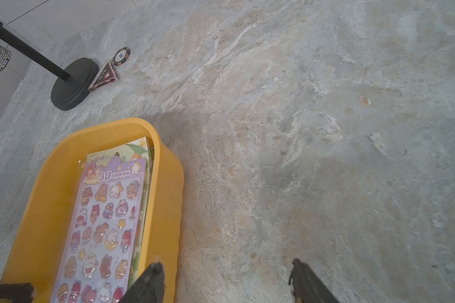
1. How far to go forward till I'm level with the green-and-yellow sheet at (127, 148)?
Roughly 6.5 in
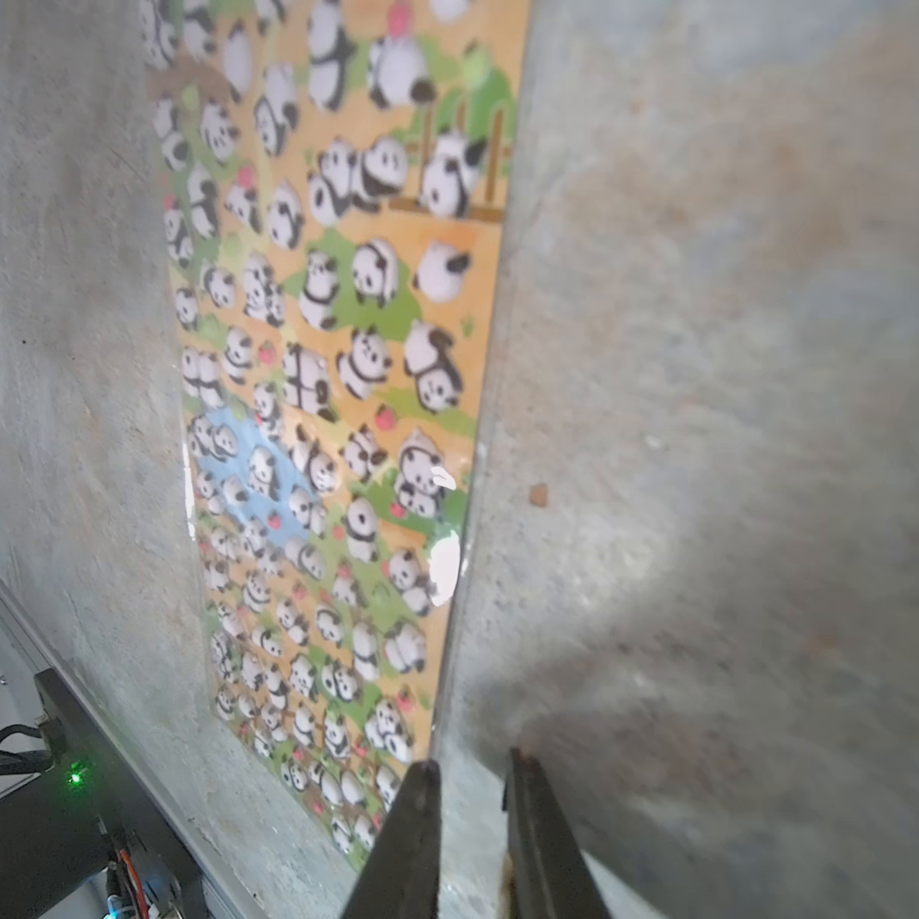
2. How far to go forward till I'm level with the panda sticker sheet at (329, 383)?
Roughly 1.4 in
